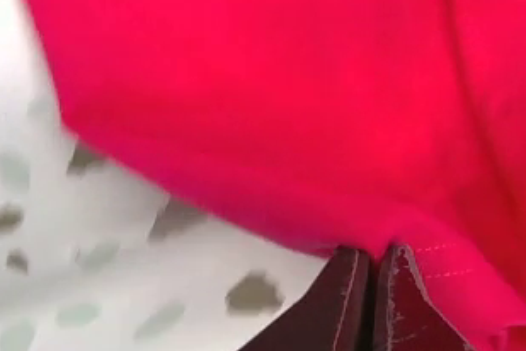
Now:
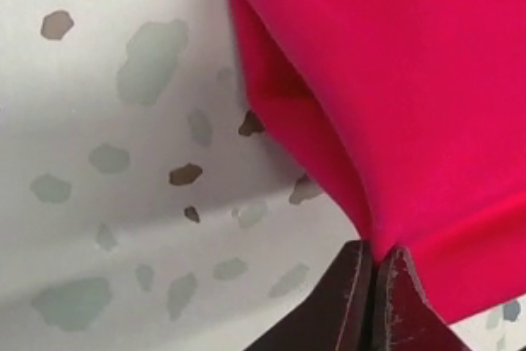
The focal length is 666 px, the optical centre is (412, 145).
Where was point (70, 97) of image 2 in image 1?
out of view
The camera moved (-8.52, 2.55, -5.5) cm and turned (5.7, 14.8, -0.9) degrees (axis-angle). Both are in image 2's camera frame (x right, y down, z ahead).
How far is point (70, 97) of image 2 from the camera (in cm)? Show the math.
In image 1: out of view, so can't triangulate
Depth by eye ≈ 17.0 cm
